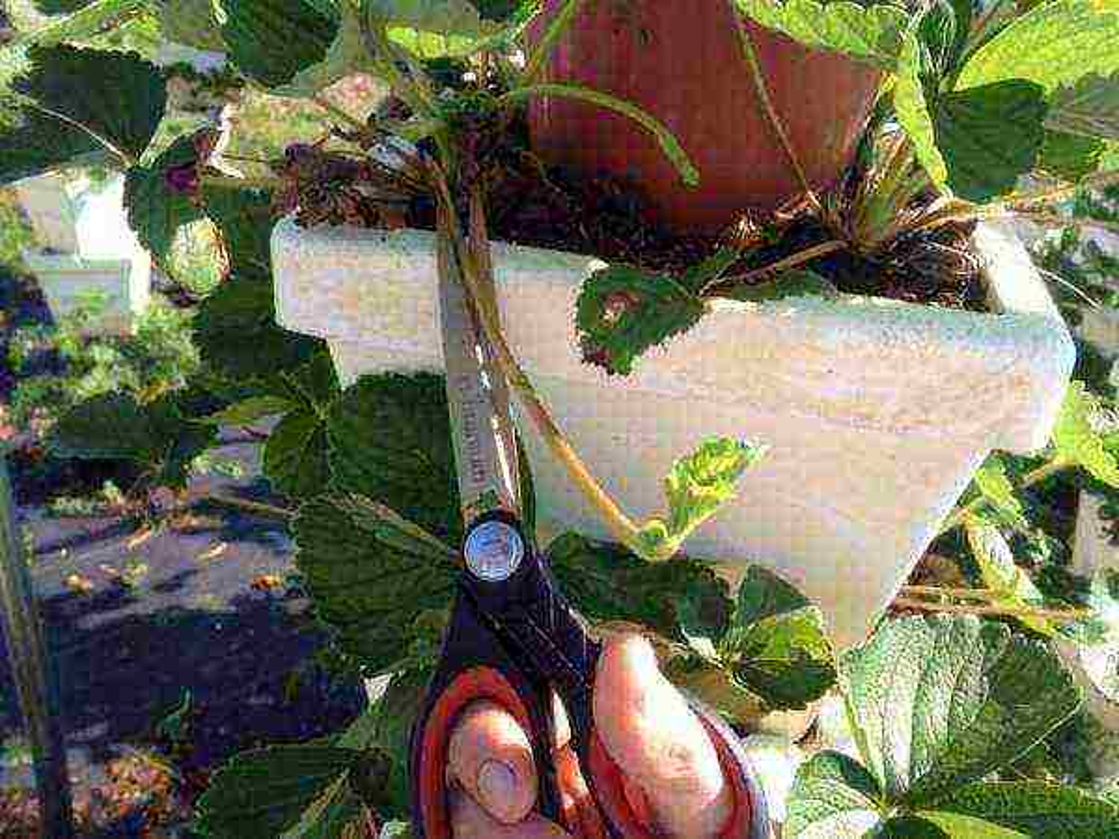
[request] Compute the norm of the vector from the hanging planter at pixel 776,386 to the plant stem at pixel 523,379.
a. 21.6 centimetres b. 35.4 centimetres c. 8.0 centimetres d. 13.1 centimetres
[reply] c
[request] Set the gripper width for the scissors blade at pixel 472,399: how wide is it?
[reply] 1.6 centimetres
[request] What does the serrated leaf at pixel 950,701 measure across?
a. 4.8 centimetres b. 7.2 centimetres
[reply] b
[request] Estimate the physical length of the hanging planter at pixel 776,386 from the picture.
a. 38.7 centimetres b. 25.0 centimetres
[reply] b
